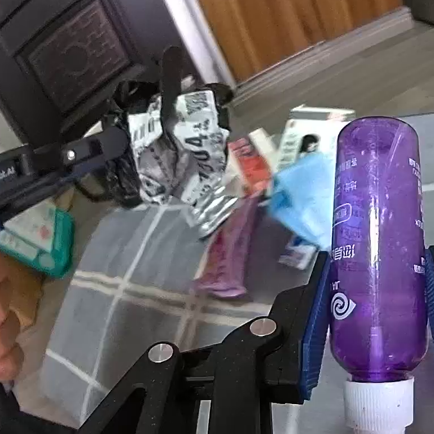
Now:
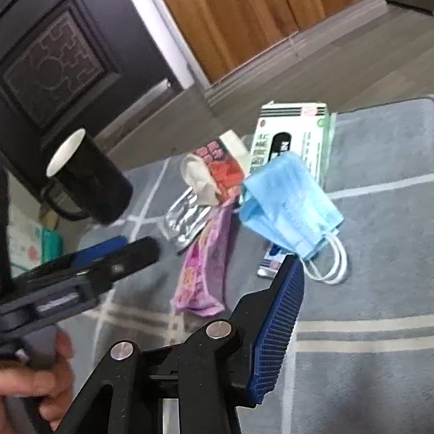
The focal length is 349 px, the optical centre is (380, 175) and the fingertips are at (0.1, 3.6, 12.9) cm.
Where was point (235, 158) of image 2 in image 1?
[262, 155]
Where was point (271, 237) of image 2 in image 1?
[296, 229]
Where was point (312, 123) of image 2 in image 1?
[339, 128]
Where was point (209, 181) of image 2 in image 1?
[238, 174]
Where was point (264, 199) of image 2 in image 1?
[292, 194]
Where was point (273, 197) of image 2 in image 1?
[301, 192]
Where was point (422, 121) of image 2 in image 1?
out of view
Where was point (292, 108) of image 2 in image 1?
[320, 112]
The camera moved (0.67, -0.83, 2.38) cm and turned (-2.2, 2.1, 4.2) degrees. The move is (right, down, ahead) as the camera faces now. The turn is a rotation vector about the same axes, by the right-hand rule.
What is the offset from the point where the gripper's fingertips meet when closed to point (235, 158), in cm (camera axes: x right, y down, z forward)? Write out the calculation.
Match in image 1: (262, 155)
Lens distortion: too large to triangulate
Depth ~ 34.1 cm
Right of the camera ~ -15.2 cm
Down from the camera ~ -1.7 cm
From the fingertips = (right, down, depth) - fingertips = (-15.2, -1.7, 34.1) - (0.1, 3.6, 12.9) = (-15.3, -5.3, 21.2) cm
Between the fingers? no
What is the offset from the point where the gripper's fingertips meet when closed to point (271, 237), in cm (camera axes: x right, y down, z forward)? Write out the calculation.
Match in image 1: (296, 229)
Lens distortion: too large to triangulate
Depth ~ 25.3 cm
Right of the camera ~ -8.3 cm
Down from the camera ~ 4.8 cm
From the fingertips = (right, down, depth) - fingertips = (-8.3, 4.8, 25.3) - (0.1, 3.6, 12.9) = (-8.4, 1.2, 12.4) cm
Between the fingers? no
